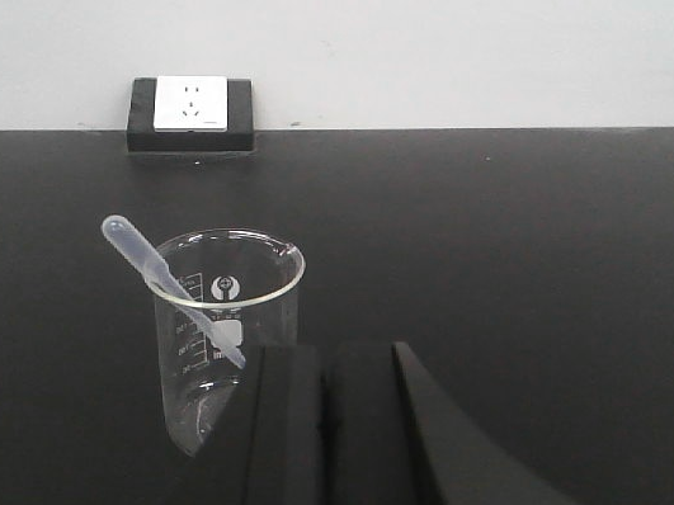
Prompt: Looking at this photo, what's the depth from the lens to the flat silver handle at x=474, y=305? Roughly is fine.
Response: Can't see any flat silver handle

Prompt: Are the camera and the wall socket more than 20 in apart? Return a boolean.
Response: True

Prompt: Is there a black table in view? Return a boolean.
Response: True

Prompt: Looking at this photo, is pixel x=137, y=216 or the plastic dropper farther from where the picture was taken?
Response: Pixel x=137, y=216

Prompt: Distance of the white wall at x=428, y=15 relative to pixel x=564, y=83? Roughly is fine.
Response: About 9 in

